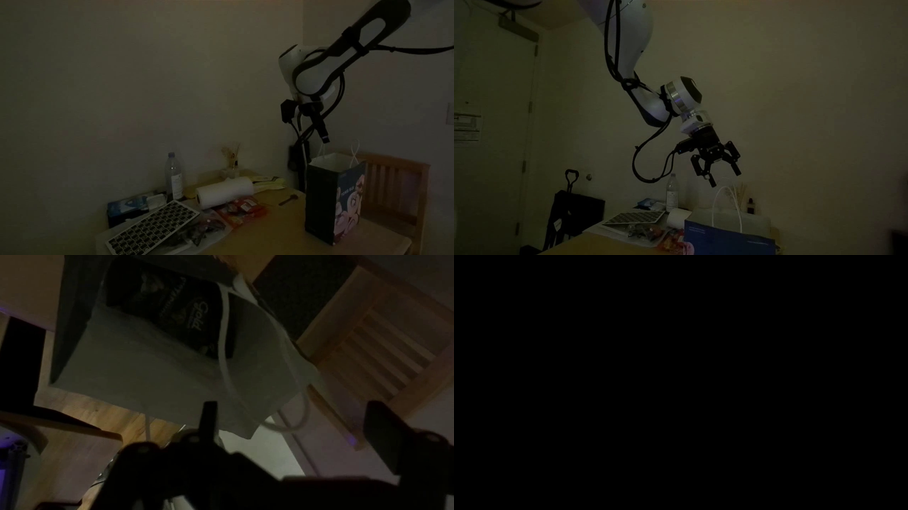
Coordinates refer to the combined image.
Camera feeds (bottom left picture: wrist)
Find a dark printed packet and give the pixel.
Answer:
[182,314]

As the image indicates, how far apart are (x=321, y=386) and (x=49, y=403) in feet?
4.325

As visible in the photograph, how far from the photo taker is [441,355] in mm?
790

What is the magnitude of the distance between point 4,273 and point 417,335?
0.972 m

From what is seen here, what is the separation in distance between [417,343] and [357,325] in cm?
21.7

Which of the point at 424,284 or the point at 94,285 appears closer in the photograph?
the point at 94,285

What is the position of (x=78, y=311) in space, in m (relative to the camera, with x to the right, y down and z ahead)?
(-0.090, -0.044, 0.183)

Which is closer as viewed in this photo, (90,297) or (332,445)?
(90,297)

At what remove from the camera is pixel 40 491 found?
0.643 metres

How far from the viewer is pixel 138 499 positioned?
0.087 meters

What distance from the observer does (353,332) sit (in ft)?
3.352

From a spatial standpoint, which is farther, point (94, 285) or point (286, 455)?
point (286, 455)

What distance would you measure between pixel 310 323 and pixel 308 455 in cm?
51.2

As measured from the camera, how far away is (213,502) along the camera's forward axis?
9.9cm

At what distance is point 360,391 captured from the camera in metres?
0.938

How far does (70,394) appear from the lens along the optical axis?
1.513 metres

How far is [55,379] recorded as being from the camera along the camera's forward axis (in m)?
0.204

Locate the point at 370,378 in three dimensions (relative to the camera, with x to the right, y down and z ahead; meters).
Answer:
(0.467, -0.013, 0.933)
